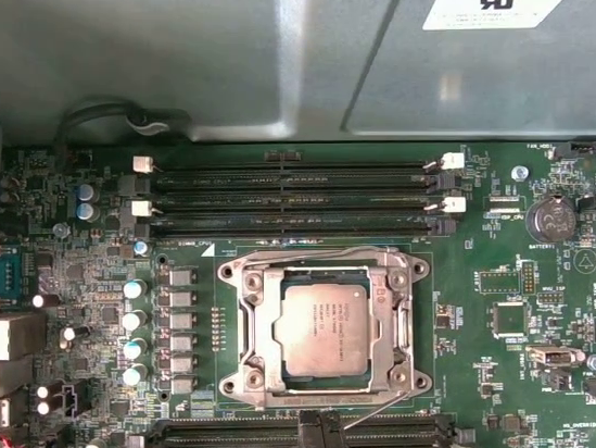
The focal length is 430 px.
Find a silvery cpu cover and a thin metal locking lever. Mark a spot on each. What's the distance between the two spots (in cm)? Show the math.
Silvery cpu cover: pixel (260, 335), depth ≈ 20.4 cm
Thin metal locking lever: pixel (382, 409), depth ≈ 20.9 cm
Offset across the image ≈ 7.0 cm
Depth offset = 20.9 - 20.4 = 0.5 cm
Total distance = √(offset across the image² + depth offset²) = √(7.0² + 0.5²) = 7.0 cm
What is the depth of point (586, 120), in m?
0.192
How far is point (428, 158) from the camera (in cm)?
21.3
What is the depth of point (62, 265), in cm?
21.0
